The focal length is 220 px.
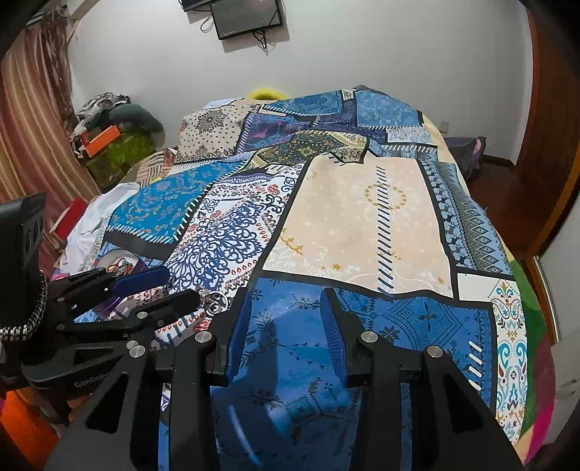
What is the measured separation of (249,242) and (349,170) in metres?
0.185

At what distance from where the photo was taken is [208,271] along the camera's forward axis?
19.2 cm

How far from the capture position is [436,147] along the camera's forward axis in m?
0.399

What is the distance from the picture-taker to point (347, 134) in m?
0.440

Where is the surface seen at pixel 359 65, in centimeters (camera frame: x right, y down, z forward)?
(47.6, -107.1, 100.4)

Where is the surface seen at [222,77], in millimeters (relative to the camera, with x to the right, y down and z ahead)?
(-399, -1085, 1170)

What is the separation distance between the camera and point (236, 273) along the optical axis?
188 millimetres

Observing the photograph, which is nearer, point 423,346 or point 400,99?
point 423,346

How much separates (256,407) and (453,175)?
0.400 metres

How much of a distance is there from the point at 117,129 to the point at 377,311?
69.53 inches

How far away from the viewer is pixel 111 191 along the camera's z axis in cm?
82.2

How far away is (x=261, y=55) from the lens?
104.2cm

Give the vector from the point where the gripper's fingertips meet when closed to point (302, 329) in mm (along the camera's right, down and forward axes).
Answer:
(12, 22, 8)

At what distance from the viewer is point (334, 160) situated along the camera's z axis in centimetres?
31.4

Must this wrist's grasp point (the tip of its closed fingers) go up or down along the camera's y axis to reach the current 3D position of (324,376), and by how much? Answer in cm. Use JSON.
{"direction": "down", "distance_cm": 3.9}

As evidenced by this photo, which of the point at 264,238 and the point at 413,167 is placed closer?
the point at 264,238

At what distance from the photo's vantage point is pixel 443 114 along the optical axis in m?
1.085

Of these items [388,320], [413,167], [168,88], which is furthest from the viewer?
[168,88]

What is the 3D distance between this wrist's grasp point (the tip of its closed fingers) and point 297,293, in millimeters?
35

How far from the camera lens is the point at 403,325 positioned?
12.7 cm

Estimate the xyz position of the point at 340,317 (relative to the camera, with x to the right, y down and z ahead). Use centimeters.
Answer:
(2.5, 3.4, 9.1)

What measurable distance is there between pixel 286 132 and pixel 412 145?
1.160ft

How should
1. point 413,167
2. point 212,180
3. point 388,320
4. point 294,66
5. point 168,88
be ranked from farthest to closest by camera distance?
point 168,88, point 294,66, point 212,180, point 413,167, point 388,320

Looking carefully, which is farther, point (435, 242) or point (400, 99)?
point (400, 99)

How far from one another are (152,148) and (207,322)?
1.923m

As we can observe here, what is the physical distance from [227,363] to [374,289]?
0.421 feet

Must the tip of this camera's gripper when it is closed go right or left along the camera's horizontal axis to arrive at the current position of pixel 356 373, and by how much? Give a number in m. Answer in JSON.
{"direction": "right", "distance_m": 0.024}
